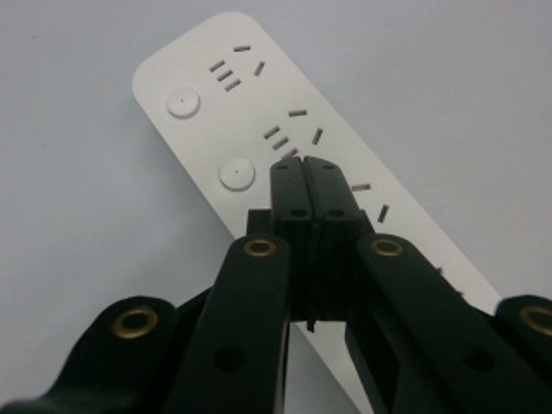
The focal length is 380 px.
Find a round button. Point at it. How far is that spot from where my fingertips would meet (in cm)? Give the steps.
Where the fingertips would meet: at (292, 190), depth ≈ 10.8 cm
Round button: at (235, 173), depth ≈ 15.4 cm
Ahead = object depth - fingertip depth = 15.4 - 10.8 = 4.6 cm
Right of the fingertips ≈ -2.1 cm
Down from the fingertips ≈ -0.9 cm
Straight-line distance = √(ahead² + right² + down²) = √(4.6² + (-2.1)² + (-0.9)²) = 5.1 cm
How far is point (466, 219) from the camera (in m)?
0.18
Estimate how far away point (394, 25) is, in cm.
20.9
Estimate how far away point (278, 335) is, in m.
0.06
